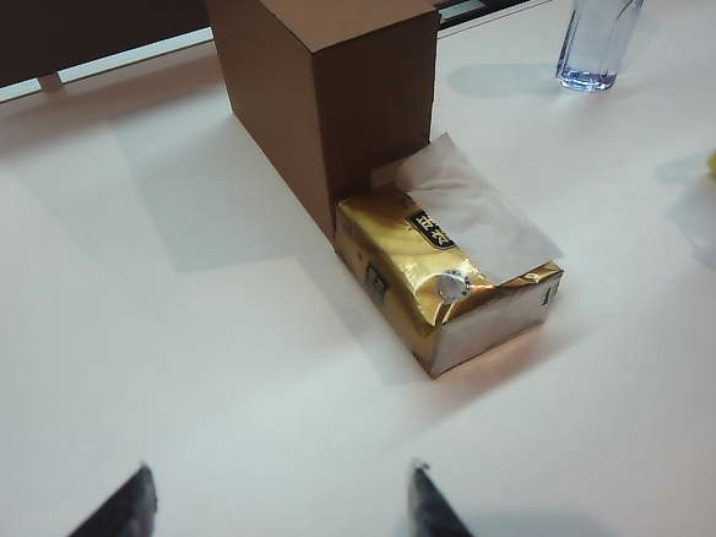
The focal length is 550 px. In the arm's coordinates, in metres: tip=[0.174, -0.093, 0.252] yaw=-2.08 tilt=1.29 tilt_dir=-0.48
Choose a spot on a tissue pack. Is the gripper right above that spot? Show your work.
Tissue pack: pixel (439, 302)
Going straight down, the gripper lands: below the image
Offset right in the image ≈ 0.055 m
Offset up in the image ≈ 0.187 m
Image right, in the arm's axes = (cos(yaw), sin(yaw)) = (cos(-2.08), sin(-2.08)) = (-0.487, -0.873)
Image up, in the arm's axes = (-sin(yaw), cos(yaw)) = (0.873, -0.487)
Move = offset right · image right + offset up · image up = 0.055 · (-0.487, -0.873) + 0.187 · (0.873, -0.487) = (0.136, -0.139) m
Target = tip + move = (0.174, -0.093) + (0.136, -0.139) = (0.310, -0.232) m
Length of the move = √(0.136² + (-0.139)²) = 0.194 m
Lined up (within 0.02 m)? 0.194 ≥ 0.02, so no
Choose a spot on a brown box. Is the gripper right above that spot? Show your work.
Brown box: pixel (327, 50)
Going straight down, the gripper lands: below the image
Offset right in the image ≈ -0.003 m
Offset up in the image ≈ 0.281 m
Image right, in the arm's axes = (cos(yaw), sin(yaw)) = (cos(-2.08), sin(-2.08)) = (-0.487, -0.873)
Image up, in the arm's axes = (-sin(yaw), cos(yaw)) = (0.873, -0.487)
Move = offset right · image right + offset up · image up = -0.003 · (-0.487, -0.873) + 0.281 · (0.873, -0.487) = (0.247, -0.134) m
Target = tip + move = (0.174, -0.093) + (0.247, -0.134) = (0.421, -0.227) m
Length of the move = √(0.247² + (-0.134)²) = 0.281 m
Lined up (within 0.02 m)? 0.281 ≥ 0.02, so no
